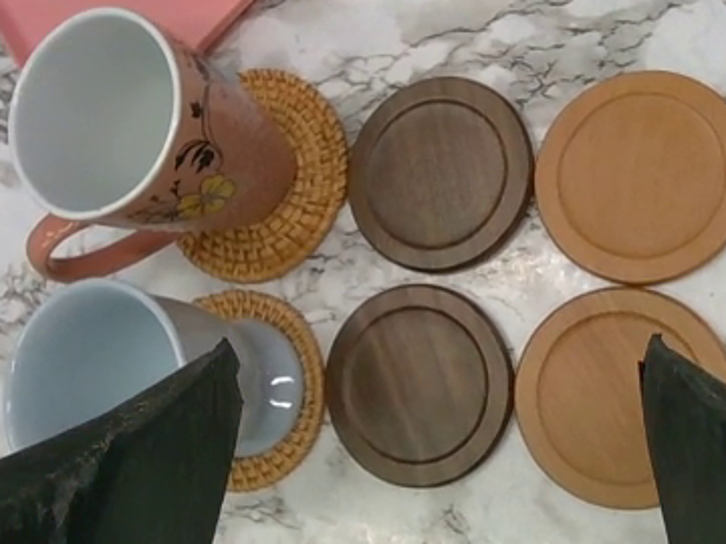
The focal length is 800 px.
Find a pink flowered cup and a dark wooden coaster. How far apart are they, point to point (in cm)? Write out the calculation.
Pink flowered cup: pixel (132, 136), depth ~ 34.9 cm
Dark wooden coaster: pixel (418, 367), depth ~ 35.4 cm
Difference in the image plane ~ 16.3 cm
Depth difference = 35.4 - 34.9 = 0.5 cm
Distance = sqrt(difference in the image plane**2 + depth difference**2) = sqrt(16.3**2 + 0.5**2) = 16.3 cm
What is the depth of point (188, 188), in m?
0.299
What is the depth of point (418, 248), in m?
0.359
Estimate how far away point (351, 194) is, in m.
0.371
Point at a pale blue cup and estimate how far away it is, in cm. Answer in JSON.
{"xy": [105, 341], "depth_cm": 32.2}
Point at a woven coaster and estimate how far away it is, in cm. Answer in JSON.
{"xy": [257, 252], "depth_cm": 38.7}
